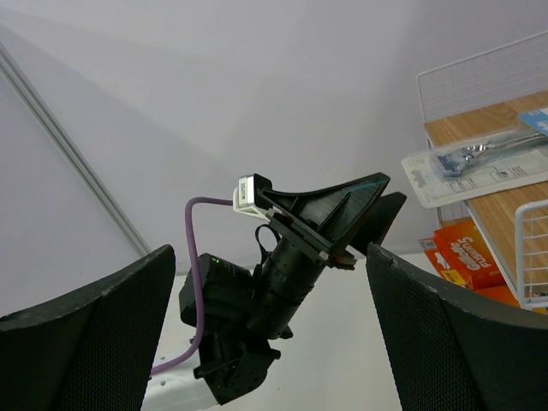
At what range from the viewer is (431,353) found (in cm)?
8.8

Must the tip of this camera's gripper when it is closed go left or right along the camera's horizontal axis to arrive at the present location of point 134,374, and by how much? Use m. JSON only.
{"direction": "left", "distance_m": 0.042}

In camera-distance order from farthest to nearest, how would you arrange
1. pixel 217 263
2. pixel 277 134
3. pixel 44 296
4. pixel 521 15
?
pixel 44 296, pixel 277 134, pixel 521 15, pixel 217 263

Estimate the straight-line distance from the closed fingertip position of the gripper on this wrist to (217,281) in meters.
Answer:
0.18

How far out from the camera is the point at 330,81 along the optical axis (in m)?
0.68

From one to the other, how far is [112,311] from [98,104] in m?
0.92

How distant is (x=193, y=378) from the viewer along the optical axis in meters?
0.35

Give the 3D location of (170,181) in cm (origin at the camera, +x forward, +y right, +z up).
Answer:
(95.1, -28.9, 7.2)

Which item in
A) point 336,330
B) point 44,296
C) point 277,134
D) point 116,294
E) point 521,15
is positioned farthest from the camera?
point 44,296

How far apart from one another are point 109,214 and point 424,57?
3.195 ft

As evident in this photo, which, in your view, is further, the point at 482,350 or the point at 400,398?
the point at 400,398

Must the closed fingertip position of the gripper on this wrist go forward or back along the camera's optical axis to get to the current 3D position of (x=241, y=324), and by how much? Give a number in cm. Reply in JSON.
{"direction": "forward", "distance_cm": 19.4}

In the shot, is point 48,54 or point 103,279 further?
point 48,54

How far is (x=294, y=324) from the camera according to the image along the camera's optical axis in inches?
30.98

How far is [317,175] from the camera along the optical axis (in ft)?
2.67

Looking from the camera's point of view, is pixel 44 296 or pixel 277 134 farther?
pixel 44 296

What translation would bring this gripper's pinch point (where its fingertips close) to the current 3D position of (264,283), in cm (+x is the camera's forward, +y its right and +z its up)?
(20.0, -0.7, -6.0)

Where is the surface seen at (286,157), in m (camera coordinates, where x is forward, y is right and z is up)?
(0.808, 0.034, 0.117)

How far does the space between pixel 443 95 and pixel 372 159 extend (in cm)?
18.7

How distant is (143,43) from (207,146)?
269mm

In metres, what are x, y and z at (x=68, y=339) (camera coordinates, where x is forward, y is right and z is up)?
(0.073, -0.045, -0.029)

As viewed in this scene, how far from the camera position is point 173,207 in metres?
1.01

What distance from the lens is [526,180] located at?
28.5 cm

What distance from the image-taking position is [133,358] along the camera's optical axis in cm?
10.5

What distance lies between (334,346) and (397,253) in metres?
0.30

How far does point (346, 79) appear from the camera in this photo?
2.194ft

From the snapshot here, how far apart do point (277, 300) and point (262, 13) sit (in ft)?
1.81
